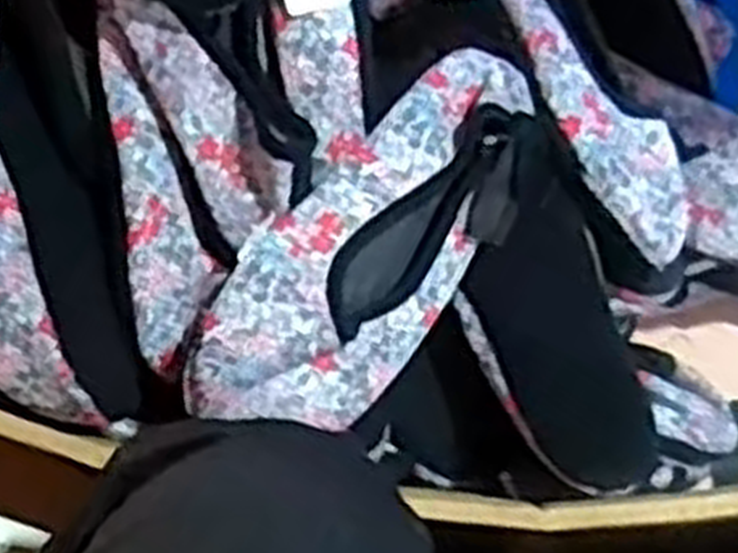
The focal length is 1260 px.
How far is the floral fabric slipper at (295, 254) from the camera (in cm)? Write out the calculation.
Edges: (497, 56), (245, 419)
Real size across the view ≈ 22.7 cm
Size in the image = √((497 - 245)² + (419 - 56)²) = 442 px
Distance = focal length · real size / size in the image = 1260 · 22.7 / 442 = 64.7 cm
